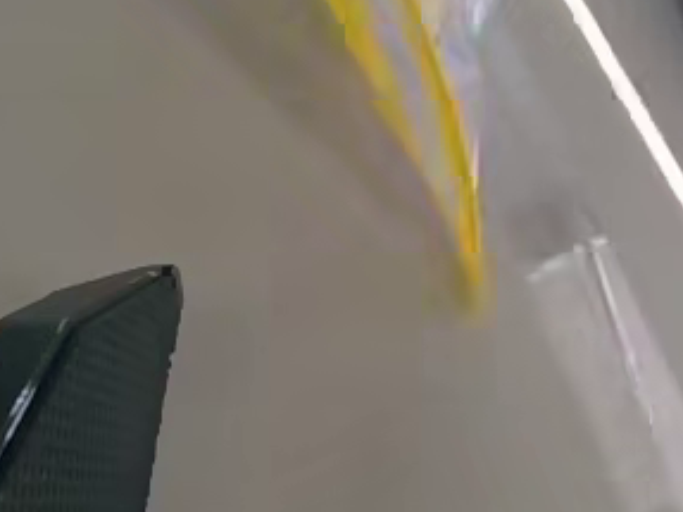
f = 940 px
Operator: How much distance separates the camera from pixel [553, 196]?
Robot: 275 millimetres
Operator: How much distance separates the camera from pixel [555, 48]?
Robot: 332 millimetres
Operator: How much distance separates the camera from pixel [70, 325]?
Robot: 79 millimetres
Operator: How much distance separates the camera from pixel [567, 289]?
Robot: 254 millimetres
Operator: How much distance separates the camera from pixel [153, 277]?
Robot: 99 millimetres
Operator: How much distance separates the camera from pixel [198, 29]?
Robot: 191 millimetres
